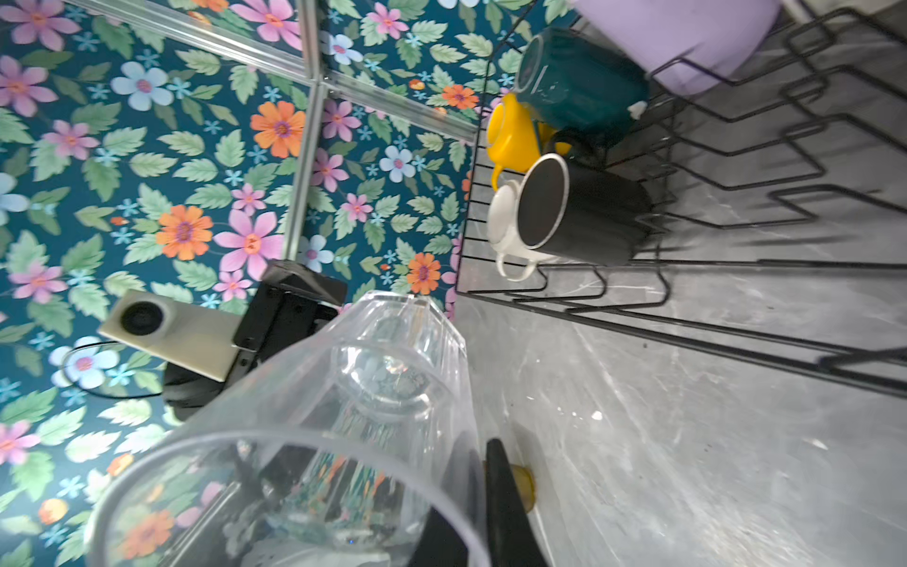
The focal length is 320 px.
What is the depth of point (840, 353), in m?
0.187
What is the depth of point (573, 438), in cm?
37.2
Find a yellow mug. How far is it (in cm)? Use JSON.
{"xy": [515, 154], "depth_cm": 38.6}
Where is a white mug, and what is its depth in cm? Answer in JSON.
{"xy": [505, 241], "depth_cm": 36.9}
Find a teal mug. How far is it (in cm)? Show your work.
Location: (581, 87)
Endpoints: (522, 58), (638, 118)
Apparent size = √((638 - 522)² + (118 - 58)²) = 131 px
Physical size ≈ 12.3 cm
Distance from the camera = focal length × physical size / apparent size = 320 × 12.3 / 131 = 30.0 cm
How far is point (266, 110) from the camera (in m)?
0.718
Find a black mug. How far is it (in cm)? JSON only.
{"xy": [581, 207], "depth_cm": 25.4}
